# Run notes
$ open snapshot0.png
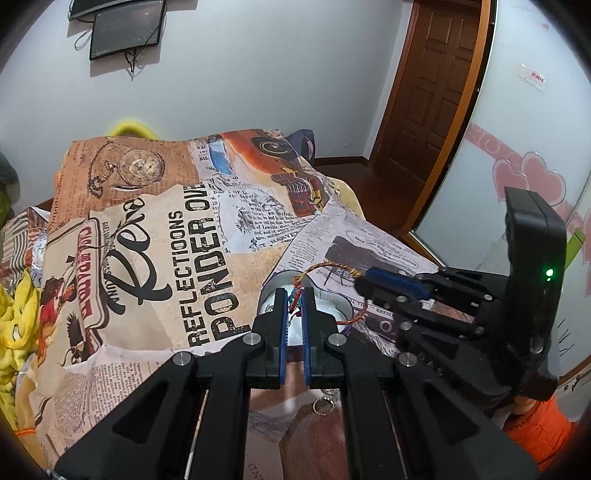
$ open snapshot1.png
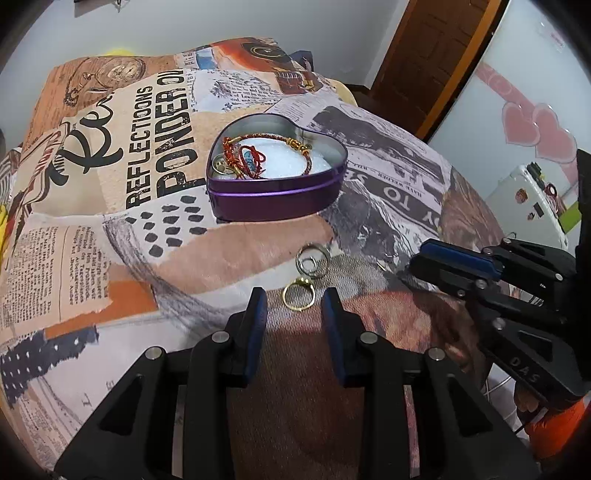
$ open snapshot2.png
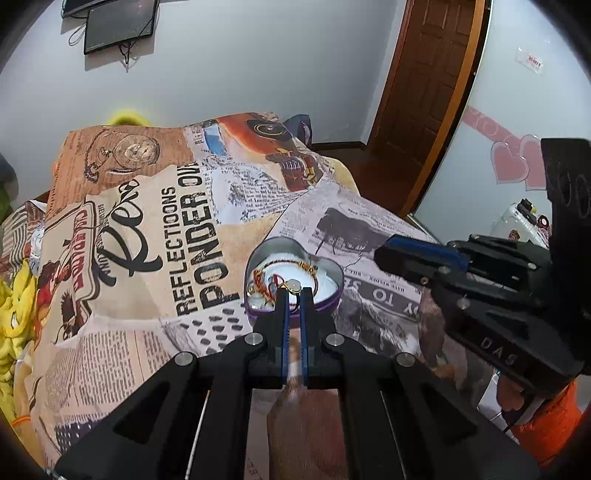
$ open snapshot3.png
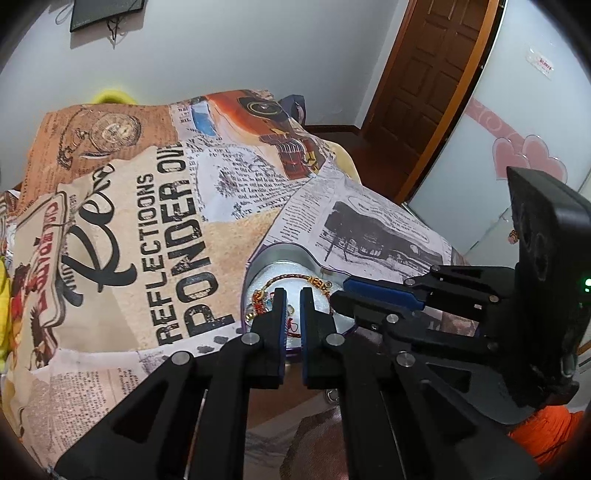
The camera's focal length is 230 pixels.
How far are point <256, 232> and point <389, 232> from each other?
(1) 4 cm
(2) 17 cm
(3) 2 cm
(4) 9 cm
(2)
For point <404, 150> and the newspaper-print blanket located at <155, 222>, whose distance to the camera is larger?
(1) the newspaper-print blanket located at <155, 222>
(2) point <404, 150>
(2)
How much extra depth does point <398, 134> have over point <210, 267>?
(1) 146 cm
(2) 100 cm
(1)
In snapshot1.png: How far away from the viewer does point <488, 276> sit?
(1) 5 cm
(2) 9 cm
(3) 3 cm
(2)
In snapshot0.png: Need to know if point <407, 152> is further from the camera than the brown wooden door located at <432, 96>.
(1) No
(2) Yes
(2)
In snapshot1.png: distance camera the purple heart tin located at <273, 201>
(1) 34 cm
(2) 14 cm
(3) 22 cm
(2)
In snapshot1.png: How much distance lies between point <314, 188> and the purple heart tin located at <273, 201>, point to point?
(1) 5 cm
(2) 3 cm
(2)
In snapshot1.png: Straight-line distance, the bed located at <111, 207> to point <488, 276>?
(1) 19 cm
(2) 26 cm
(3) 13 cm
(2)
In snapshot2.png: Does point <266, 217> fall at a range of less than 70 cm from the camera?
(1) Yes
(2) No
(1)
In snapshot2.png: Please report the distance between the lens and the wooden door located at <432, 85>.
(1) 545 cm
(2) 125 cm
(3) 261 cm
(2)
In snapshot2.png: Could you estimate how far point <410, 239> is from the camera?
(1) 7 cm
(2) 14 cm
(2)
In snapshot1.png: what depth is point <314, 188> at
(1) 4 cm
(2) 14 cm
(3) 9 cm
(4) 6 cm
(2)
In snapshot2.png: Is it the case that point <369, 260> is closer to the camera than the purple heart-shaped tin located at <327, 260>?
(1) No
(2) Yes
(1)
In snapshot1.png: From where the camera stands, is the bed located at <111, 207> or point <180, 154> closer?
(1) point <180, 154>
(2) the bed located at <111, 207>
(2)
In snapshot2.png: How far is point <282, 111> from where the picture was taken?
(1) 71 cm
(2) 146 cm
(2)
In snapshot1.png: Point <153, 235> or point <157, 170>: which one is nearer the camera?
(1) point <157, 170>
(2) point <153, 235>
(2)
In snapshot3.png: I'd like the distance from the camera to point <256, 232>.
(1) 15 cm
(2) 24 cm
(2)
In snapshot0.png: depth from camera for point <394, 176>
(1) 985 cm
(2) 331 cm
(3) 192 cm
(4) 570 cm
(3)
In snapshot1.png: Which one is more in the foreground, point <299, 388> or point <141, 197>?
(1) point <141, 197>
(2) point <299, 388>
(2)
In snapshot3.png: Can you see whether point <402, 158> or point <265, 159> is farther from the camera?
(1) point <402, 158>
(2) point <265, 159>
(1)
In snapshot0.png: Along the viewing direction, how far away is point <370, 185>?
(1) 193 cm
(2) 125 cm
(1)
